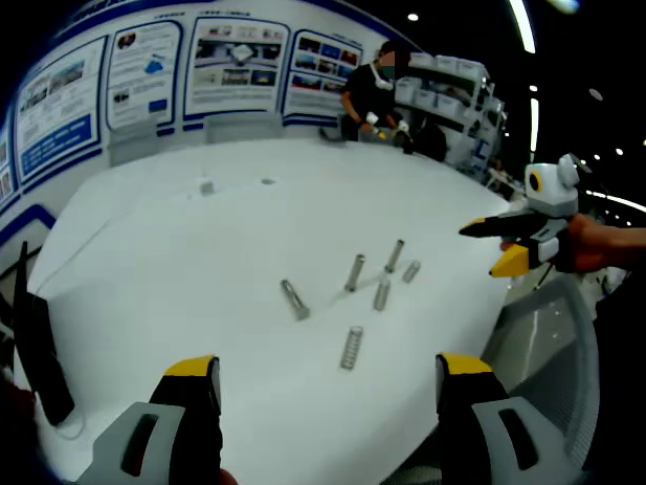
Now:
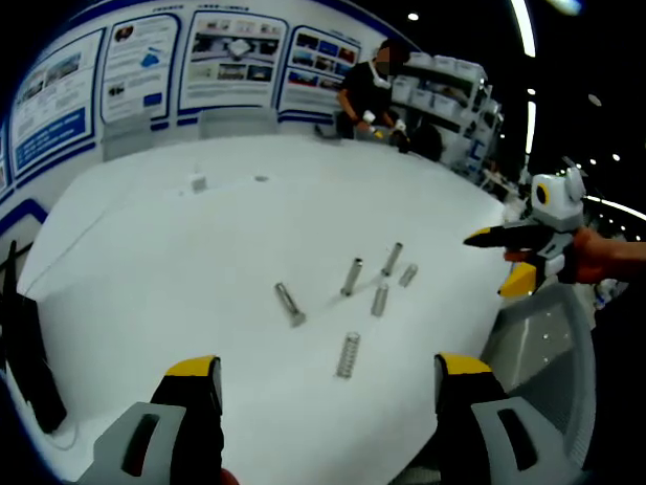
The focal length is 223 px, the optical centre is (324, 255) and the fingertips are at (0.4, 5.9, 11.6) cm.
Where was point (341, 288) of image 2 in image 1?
[345, 284]
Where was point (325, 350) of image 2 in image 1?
[328, 345]
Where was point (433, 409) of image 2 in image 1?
[435, 408]
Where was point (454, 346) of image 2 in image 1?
[457, 340]
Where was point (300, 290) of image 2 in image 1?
[305, 286]
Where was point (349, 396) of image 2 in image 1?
[352, 389]
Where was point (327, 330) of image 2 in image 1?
[331, 325]
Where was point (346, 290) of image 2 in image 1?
[349, 286]
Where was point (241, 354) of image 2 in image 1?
[244, 352]
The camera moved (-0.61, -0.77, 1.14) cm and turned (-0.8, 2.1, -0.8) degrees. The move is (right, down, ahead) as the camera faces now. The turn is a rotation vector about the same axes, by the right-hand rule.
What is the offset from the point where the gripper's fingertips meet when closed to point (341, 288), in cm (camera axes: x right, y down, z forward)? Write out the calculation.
In image 1: (345, 284)
Lens distortion: small
With the camera's turn undone = (345, 284) rotated by (0.8, -2.1, 0.8) degrees = (336, 281)
Parallax in y = 281 - 288 = -7 px, too small to triangulate
Depth by eye ≈ 29.7 cm
Right of the camera ≈ 2.4 cm
Down from the camera ≈ 4.5 cm
From the fingertips = (right, down, depth) - fingertips = (2.4, 4.5, 29.7) - (0.4, 5.9, 11.6) = (2.0, -1.4, 18.1) cm
If I closed now, would that point be between the fingertips? no
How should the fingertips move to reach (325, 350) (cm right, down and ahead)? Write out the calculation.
In image 1: (328, 345)
Lens distortion: small
With the camera's turn undone = (328, 345) rotated by (0.8, -2.1, 0.8) degrees = (319, 341)
Parallax in y = 341 - 350 = -9 px, too small to triangulate
Depth by eye ≈ 22.8 cm
Right of the camera ≈ 0.1 cm
Down from the camera ≈ 10.4 cm
From the fingertips = (right, down, depth) - fingertips = (0.1, 10.4, 22.8) - (0.4, 5.9, 11.6) = (-0.3, 4.5, 11.2) cm
If I closed now, would that point be between the fingertips? no
